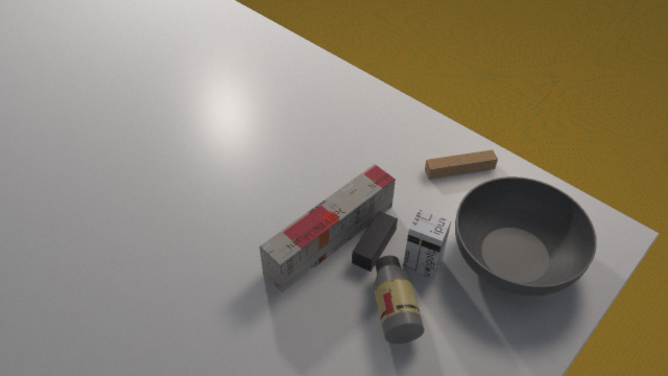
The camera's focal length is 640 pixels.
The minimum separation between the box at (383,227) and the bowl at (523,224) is 0.074 metres.
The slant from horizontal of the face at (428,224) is 0°.
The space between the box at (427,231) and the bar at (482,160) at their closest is 0.124 metres.
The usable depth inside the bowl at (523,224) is 0.055 metres.
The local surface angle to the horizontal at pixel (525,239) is 0°.
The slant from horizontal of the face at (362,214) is 90°.
